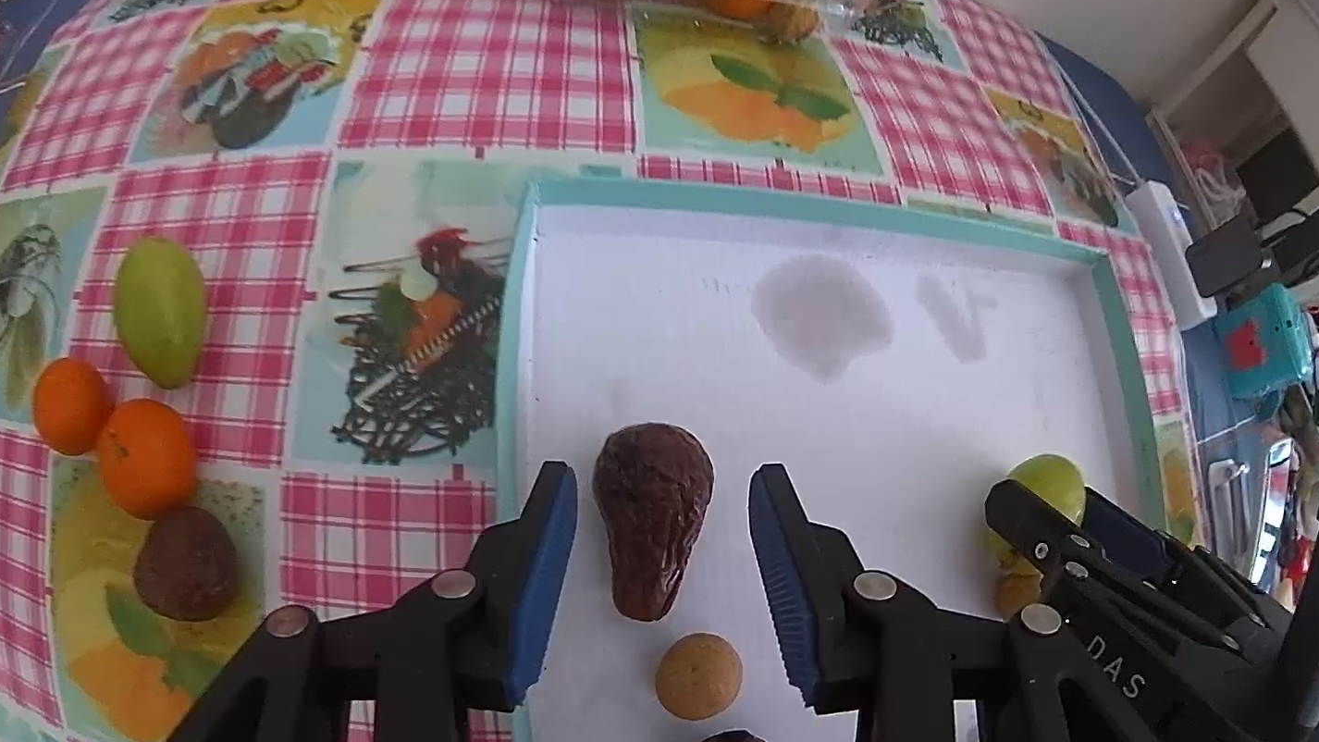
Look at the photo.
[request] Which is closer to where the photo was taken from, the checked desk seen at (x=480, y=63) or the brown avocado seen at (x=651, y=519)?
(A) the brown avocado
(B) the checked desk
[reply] (A)
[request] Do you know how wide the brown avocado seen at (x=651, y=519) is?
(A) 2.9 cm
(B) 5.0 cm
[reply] (A)
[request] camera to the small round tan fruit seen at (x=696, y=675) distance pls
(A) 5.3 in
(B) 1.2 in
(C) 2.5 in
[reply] (A)
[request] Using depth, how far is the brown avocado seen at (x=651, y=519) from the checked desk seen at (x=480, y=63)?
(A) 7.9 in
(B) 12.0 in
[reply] (A)
